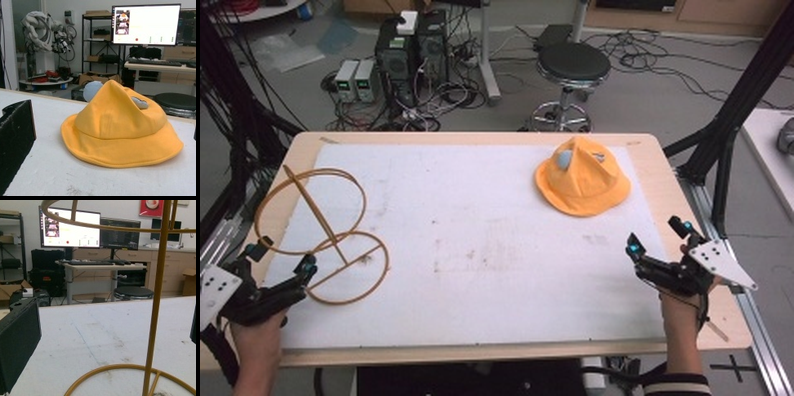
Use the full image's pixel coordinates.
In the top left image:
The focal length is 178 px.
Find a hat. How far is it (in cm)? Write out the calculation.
Position in the image: (120, 126)
Edge pixels: (89, 101), (149, 165)
Span in the image = √((149 − 89)² + (165 − 101)²) = 88 px
Actual span ≈ 14.4 cm
Depth = focal length × actual span / span in the image = 178 × 14.4 / 88 = 29.1 cm
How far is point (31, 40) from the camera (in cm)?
275.5
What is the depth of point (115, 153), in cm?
26.9
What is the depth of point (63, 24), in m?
3.516
